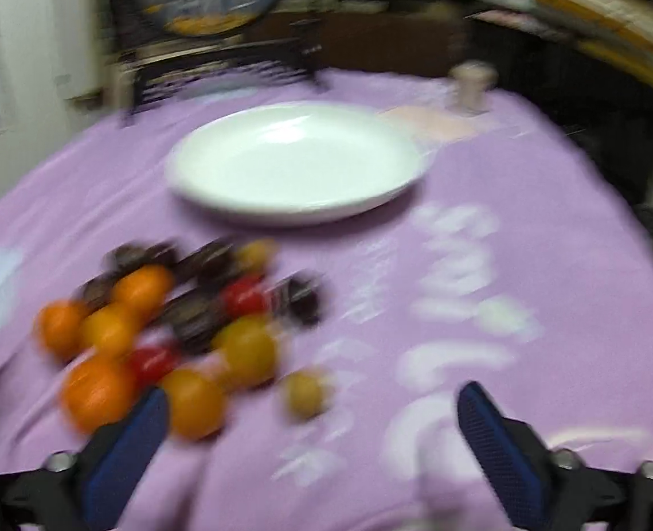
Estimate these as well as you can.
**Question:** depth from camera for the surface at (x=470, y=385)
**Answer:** ~10.1cm.

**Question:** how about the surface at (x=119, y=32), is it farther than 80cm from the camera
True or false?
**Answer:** True.

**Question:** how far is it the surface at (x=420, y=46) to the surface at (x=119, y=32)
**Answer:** ~136.5cm.

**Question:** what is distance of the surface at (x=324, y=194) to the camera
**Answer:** ~31.0cm.

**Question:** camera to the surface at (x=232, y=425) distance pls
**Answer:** ~16.0cm.

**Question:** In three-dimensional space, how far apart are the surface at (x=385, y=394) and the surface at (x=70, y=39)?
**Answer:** ~173.4cm.

